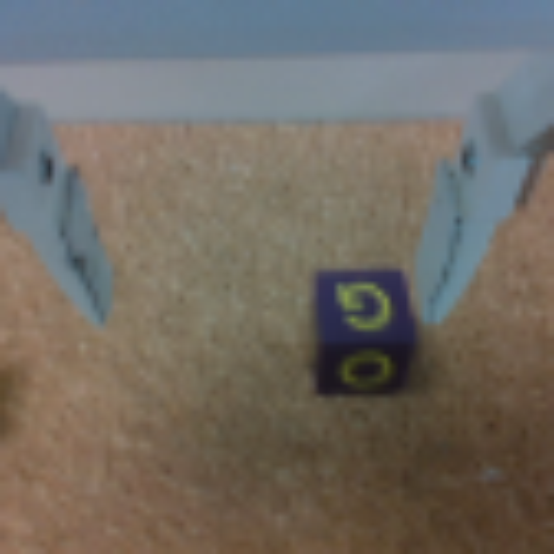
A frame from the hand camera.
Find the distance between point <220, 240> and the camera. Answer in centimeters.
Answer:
32.1 cm
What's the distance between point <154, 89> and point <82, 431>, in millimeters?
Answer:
198 mm
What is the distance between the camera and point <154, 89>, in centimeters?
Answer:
37.4 cm
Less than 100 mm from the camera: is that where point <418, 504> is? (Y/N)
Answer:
N
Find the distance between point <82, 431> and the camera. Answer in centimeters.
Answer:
25.7 cm
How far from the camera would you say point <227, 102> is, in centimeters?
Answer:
37.8 cm
